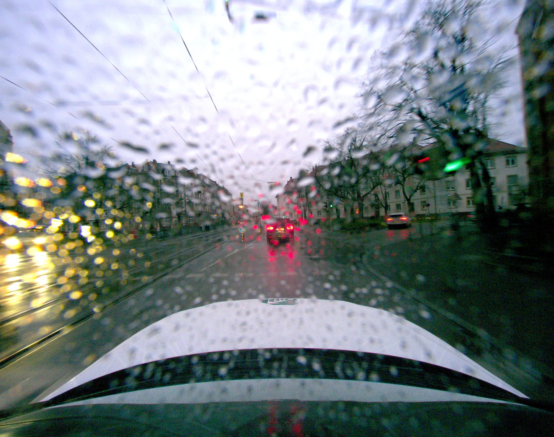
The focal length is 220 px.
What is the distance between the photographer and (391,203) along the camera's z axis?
49.9 metres

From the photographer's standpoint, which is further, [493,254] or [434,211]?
[434,211]

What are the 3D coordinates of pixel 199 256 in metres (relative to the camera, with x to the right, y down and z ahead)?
(-3.42, 1.65, 9.54)

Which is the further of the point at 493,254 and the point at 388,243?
the point at 388,243

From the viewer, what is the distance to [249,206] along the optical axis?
16.6m

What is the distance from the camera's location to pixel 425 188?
4122cm

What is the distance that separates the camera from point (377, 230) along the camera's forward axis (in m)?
21.2

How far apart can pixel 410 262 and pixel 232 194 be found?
43.1 ft

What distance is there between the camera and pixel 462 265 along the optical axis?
5.64 meters

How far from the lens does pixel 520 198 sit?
6300 millimetres

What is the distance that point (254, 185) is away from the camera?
56.3 feet

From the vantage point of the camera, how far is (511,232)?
6.26 m

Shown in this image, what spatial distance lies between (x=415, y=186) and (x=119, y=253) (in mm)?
48608

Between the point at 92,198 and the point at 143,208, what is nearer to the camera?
the point at 143,208

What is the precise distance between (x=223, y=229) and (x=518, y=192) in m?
14.7

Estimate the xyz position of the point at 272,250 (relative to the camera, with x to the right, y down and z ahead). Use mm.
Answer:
(-304, 1990, 13733)

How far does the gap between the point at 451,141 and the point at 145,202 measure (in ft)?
59.2

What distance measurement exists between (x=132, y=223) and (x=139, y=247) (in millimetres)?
49731

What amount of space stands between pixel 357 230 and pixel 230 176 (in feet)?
40.8

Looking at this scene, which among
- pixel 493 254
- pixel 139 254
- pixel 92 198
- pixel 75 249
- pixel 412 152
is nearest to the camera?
pixel 412 152

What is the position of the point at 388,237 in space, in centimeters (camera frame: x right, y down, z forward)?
(687, 118, 1345)

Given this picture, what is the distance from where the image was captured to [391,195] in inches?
1960

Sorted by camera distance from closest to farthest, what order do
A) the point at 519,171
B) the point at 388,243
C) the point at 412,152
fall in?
the point at 412,152 → the point at 388,243 → the point at 519,171
